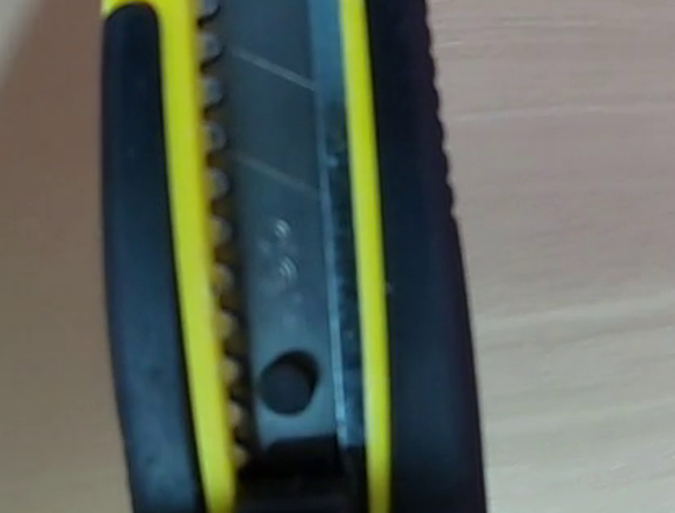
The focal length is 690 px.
Guess how far the yellow-and-black utility knife at pixel 283,237 is from the lens. Tell me briefly.
Depth: 6.3 cm.

am i right that the spot at 216,44 is further from camera than the spot at 590,363
Write 1 for yes and 0 for no.
0

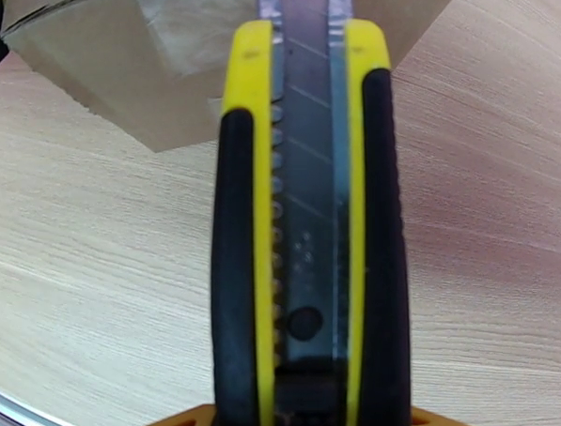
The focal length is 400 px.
Guess how far the utility knife at pixel 306,213 is from the lens. Tell me briefly.
Depth: 6.6 cm.

am i right that the spot at 176,192 is further from camera than the blade at pixel 306,15
Write 1 for yes and 0 for no.
1

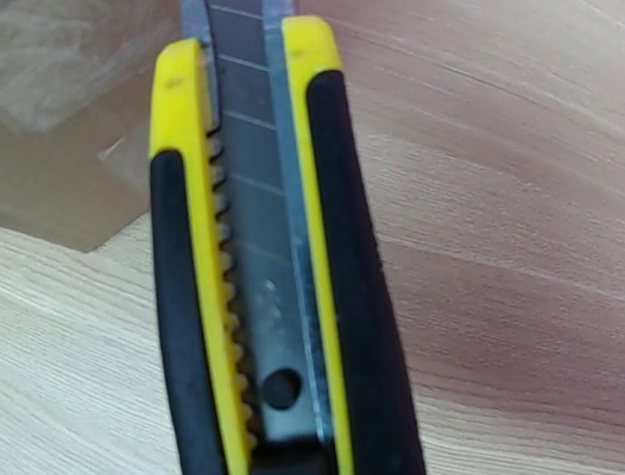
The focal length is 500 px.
Guess how far the knife at pixel 260,240 is from the lens. Tell me briefly.
Depth: 6.8 cm.

am i right that the spot at 24,222 is further from camera than the spot at 191,187
Write 1 for yes and 0 for no.
1

